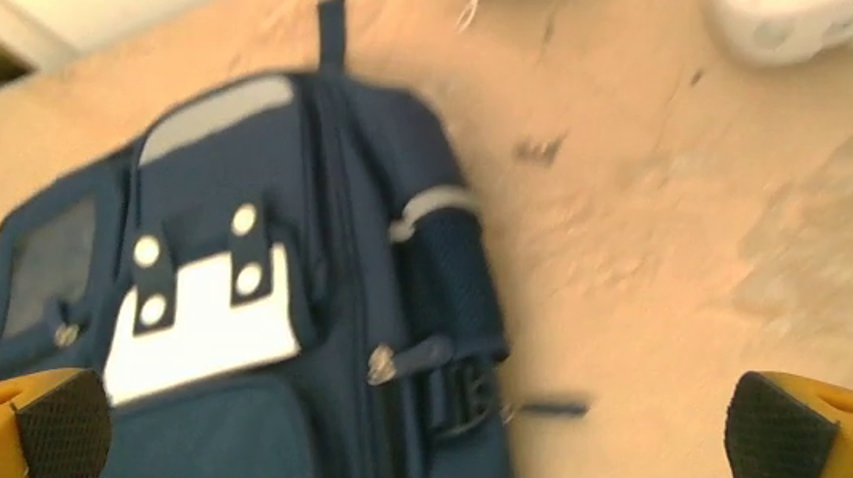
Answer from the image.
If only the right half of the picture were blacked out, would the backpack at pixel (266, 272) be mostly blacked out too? no
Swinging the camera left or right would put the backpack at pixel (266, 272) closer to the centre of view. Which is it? left
